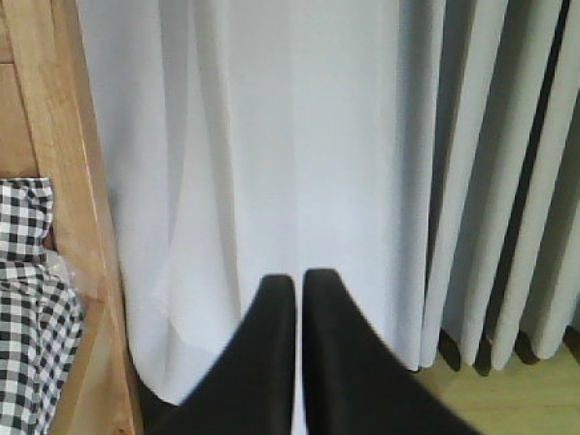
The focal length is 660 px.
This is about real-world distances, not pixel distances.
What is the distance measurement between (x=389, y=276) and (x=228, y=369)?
3.137ft

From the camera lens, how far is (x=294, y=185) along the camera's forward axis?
941mm

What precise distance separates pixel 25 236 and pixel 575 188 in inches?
34.56

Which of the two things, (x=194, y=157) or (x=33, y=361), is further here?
(x=194, y=157)

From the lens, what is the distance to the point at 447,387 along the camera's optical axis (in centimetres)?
133.8

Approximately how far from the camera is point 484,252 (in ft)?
3.892

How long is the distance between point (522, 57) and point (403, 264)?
40.2cm

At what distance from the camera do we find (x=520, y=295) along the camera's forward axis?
123.2 cm

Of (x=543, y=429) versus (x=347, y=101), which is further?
(x=543, y=429)

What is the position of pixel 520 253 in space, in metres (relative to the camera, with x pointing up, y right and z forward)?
(-0.062, 0.404, 1.168)

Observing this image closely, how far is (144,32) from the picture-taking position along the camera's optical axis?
0.854 meters

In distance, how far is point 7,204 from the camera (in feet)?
2.634

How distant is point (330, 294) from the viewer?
0.359 feet

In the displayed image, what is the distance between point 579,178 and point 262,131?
0.586m

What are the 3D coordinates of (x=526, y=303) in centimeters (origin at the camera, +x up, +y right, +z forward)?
(-16.9, 46.7, 132.9)

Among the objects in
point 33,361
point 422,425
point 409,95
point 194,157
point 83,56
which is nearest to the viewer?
point 422,425

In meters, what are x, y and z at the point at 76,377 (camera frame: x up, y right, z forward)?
(-0.186, -0.250, 0.805)

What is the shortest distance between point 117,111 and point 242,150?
183mm

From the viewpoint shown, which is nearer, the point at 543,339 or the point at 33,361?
the point at 33,361

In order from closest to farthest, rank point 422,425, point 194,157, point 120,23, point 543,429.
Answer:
point 422,425 → point 120,23 → point 194,157 → point 543,429

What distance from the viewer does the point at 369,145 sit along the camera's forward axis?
918mm

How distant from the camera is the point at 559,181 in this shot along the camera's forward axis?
1.161 meters

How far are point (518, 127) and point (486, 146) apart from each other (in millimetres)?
82
